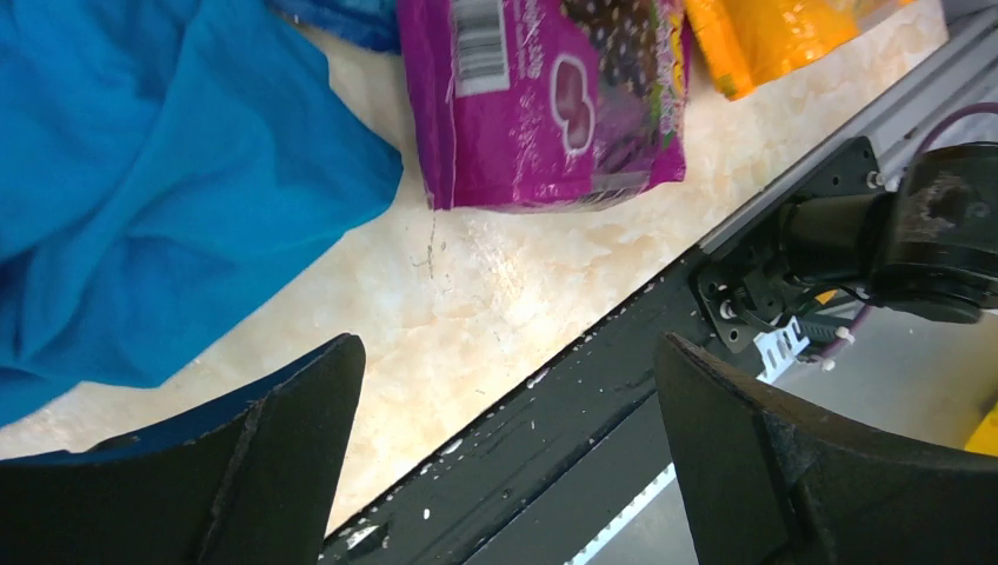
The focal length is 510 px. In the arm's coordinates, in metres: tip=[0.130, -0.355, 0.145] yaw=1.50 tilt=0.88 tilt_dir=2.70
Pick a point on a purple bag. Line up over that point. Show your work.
Purple bag: pixel (545, 79)
Where the gripper would land: (405, 303)
Offset right in the image ≈ 0.036 m
Offset up in the image ≈ 0.095 m
Image right, in the arm's axes = (cos(yaw), sin(yaw)) = (cos(1.50), sin(1.50)) = (0.071, 0.997)
Image up, in the arm's axes = (-sin(yaw), cos(yaw)) = (-0.997, 0.071)
Move = offset right × image right + offset up × image up = 0.036 × (0.071, 0.997) + 0.095 × (-0.997, 0.071) = (-0.092, 0.043) m
Goal = tip + move = (0.130, -0.355) + (-0.092, 0.043) = (0.038, -0.312) m
Length of the move = √((-0.092)² + 0.043²) = 0.102 m
Lined up before moving (within 0.02 m)? 0.102 ≥ 0.02, so no
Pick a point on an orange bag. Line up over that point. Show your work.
Orange bag: pixel (764, 38)
Where the gripper would land: (405, 303)
Offset right in the image ≈ 0.176 m
Offset up in the image ≈ 0.142 m
Image right, in the arm's axes = (cos(yaw), sin(yaw)) = (cos(1.50), sin(1.50)) = (0.071, 0.997)
Image up, in the arm's axes = (-sin(yaw), cos(yaw)) = (-0.997, 0.071)
Move = offset right × image right + offset up × image up = 0.176 × (0.071, 0.997) + 0.142 × (-0.997, 0.071) = (-0.129, 0.186) m
Goal = tip + move = (0.130, -0.355) + (-0.129, 0.186) = (0.001, -0.169) m
Length of the move = √((-0.129)² + 0.186²) = 0.226 m
Lined up before moving (within 0.02 m)? 0.226 ≥ 0.02, so no
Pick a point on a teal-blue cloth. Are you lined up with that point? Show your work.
Teal-blue cloth: pixel (195, 167)
Where the gripper would land: (405, 303)
Offset right in the image ≈ -0.087 m
Offset up in the image ≈ 0.057 m
Image right, in the arm's axes = (cos(yaw), sin(yaw)) = (cos(1.50), sin(1.50)) = (0.071, 0.997)
Image up, in the arm's axes = (-sin(yaw), cos(yaw)) = (-0.997, 0.071)
Move = offset right × image right + offset up × image up = -0.087 × (0.071, 0.997) + 0.057 × (-0.997, 0.071) = (-0.063, -0.083) m
Goal = tip + move = (0.130, -0.355) + (-0.063, -0.083) = (0.067, -0.438) m
Length of the move = √((-0.063)² + (-0.083)²) = 0.104 m
Lined up (within 0.02 m)? 0.104 ≥ 0.02, so no
